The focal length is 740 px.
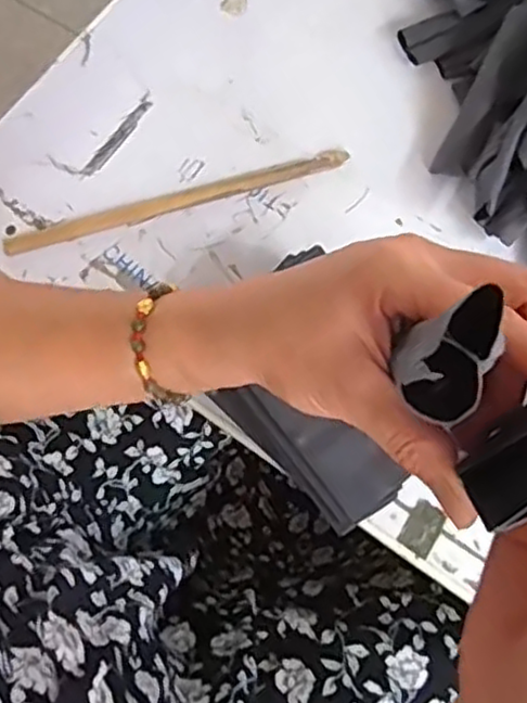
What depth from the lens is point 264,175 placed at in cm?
57.0

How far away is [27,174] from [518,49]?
1.307 feet

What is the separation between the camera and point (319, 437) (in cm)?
46.1

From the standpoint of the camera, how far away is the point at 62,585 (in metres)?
0.42

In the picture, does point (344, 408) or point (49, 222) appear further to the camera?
point (49, 222)

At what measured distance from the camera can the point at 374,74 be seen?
1.935 ft

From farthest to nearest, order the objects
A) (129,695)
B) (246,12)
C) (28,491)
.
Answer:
1. (246,12)
2. (28,491)
3. (129,695)

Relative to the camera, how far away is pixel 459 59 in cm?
58.2

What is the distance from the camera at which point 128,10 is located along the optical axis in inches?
23.77

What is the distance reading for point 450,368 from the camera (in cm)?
17.8

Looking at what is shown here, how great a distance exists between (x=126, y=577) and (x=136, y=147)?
314 millimetres

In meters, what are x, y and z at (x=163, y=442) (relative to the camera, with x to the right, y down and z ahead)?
(-0.079, 0.068, 0.599)

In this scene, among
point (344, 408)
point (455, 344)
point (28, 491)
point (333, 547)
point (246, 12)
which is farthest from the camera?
point (333, 547)

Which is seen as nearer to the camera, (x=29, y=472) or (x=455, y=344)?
(x=455, y=344)

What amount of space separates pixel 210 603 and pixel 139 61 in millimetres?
441

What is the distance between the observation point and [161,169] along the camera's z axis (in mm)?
568

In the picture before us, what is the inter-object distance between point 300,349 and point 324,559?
510 mm

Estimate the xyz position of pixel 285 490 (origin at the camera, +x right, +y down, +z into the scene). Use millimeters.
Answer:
(25, 150, 864)

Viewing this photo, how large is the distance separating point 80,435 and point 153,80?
0.29m

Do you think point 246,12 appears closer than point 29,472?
No

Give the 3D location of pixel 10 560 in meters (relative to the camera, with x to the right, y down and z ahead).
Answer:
(-0.134, 0.107, 0.415)

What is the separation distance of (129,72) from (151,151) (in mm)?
79

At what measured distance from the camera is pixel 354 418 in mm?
271
